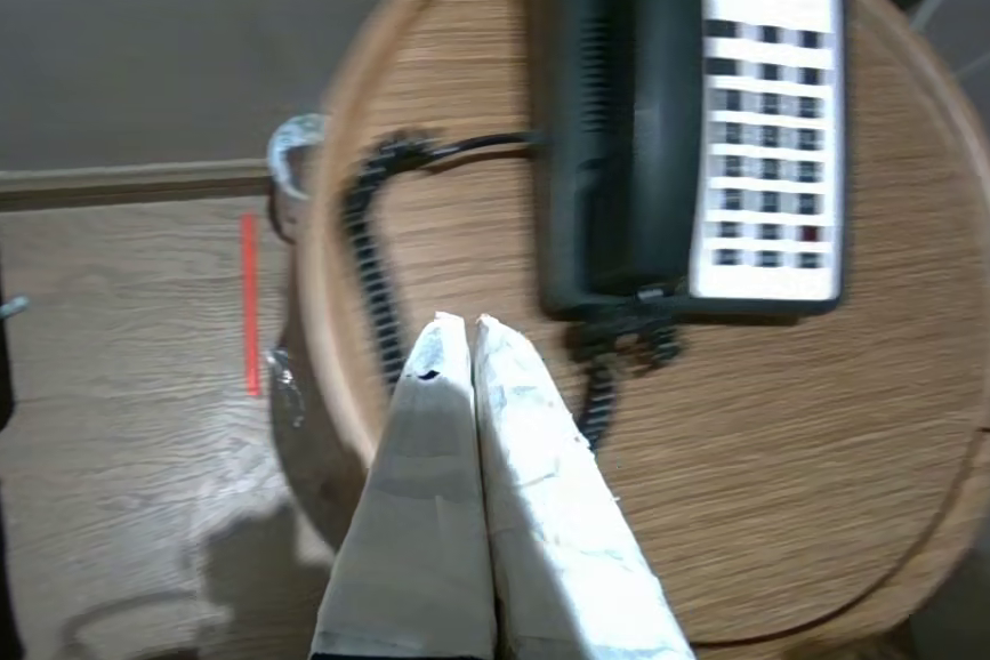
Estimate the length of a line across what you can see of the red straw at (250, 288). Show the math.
Physical span: about 23.2 cm
Edges: (248, 212), (253, 395)
Span in the image = sqrt((253 - 248)^2 + (395 - 212)^2) = 183 px
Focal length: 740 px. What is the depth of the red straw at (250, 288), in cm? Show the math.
Distance = focal length * physical span / span in the image = 740 * 23.2 / 183 = 93.8 cm
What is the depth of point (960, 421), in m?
0.398
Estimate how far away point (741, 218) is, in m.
0.335
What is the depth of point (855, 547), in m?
0.375
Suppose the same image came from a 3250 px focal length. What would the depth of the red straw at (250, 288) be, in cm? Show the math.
Distance = focal length * physical span / span in the image = 3250 * 23.2 / 183 = 412.0 cm
